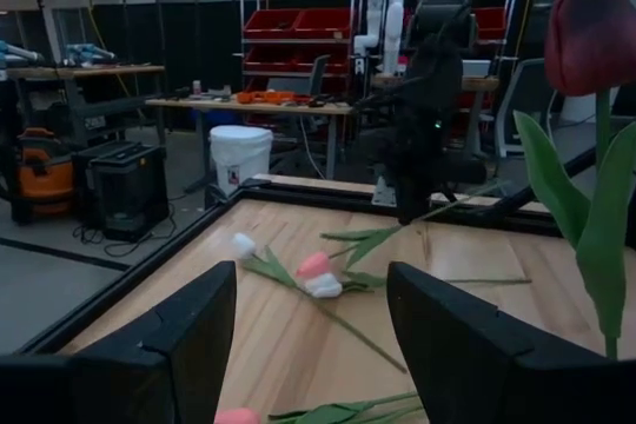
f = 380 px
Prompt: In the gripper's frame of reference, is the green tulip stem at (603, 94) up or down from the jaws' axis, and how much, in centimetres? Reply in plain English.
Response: The TCP, moving up or down in the end effector's frame to center on the green tulip stem at (603, 94), needs to go 4.9 cm up.

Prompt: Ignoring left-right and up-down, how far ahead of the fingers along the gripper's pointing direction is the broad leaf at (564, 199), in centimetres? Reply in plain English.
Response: The forward offset of the broad leaf at (564, 199) from the gripper's fingertips along the gripper's pointing direction is 7.4 cm.

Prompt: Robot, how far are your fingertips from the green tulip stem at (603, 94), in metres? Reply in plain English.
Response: Distance from the claw tips to the green tulip stem at (603, 94) is estimated at 0.149 m.

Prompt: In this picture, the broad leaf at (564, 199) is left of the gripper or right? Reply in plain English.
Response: Relative to the end effector, the broad leaf at (564, 199) falls on the right.

